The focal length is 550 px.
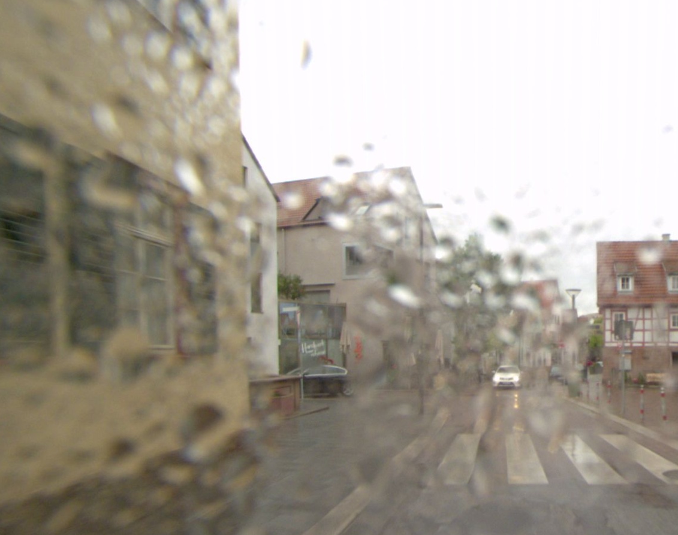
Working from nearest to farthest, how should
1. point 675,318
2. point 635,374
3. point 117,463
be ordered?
point 117,463
point 635,374
point 675,318

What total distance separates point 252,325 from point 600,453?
26359mm

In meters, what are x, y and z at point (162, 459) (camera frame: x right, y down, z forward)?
(-1.55, 1.81, 5.54)

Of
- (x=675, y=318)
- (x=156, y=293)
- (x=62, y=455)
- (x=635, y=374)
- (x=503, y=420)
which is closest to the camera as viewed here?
(x=62, y=455)

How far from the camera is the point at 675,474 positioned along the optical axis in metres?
6.76

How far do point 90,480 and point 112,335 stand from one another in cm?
123

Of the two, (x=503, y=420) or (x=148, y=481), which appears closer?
(x=148, y=481)

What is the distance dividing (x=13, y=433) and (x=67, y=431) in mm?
444

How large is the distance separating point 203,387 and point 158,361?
0.61m

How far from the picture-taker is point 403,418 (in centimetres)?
1503

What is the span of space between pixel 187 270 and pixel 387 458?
4634 mm

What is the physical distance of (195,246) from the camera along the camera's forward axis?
6716 millimetres

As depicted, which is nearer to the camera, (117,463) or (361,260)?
(117,463)

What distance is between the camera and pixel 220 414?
654cm

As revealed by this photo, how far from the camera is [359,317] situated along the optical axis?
38307 millimetres

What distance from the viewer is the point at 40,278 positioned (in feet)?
15.1

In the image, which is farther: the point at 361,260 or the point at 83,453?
the point at 361,260

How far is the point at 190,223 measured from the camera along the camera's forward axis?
6457mm

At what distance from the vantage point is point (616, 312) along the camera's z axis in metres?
34.0

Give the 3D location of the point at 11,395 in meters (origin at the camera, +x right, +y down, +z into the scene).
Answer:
(-2.02, 0.88, 4.25)

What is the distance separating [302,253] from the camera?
41.6 m

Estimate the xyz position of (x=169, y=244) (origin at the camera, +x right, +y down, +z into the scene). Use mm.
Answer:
(-1515, -164, 6173)

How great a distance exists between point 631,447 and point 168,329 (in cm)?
853
